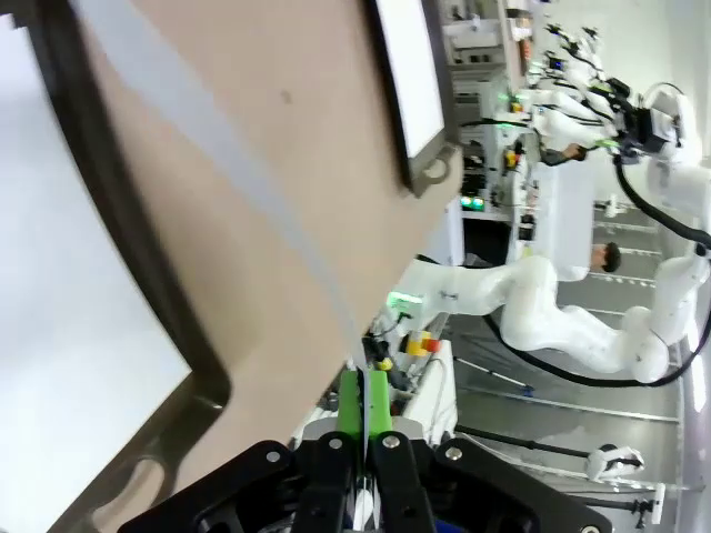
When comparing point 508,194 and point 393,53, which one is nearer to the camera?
point 393,53

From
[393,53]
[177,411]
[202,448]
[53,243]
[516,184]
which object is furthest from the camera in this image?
[516,184]

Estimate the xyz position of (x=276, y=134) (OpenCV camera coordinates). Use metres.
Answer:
(-0.078, -0.136, 0.388)

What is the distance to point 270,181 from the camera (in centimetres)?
39.2

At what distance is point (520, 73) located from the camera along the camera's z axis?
6.589 ft

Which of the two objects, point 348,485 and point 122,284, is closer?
point 348,485

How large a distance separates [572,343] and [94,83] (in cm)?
96.6

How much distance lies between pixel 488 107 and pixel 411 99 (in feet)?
5.14

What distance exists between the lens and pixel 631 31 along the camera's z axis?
3.49 m

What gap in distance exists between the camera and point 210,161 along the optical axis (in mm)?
322

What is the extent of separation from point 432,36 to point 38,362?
2.635 feet

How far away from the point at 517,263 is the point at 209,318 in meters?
0.78

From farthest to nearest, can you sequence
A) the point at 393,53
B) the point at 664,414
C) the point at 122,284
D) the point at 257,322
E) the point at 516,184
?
the point at 664,414 → the point at 516,184 → the point at 393,53 → the point at 257,322 → the point at 122,284

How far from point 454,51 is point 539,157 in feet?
6.69

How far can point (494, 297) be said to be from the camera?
35.22 inches

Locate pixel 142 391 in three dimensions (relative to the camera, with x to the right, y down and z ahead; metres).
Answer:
(-0.168, 0.099, 0.279)

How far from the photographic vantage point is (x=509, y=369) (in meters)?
3.74

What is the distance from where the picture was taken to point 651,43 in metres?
3.41

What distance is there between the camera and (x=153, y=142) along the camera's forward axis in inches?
10.66

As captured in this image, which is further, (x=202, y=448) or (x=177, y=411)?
(x=202, y=448)

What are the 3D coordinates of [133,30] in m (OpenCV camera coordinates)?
(-0.163, -0.177, 0.229)

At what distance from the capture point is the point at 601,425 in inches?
117.30

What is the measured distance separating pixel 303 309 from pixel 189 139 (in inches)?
9.40
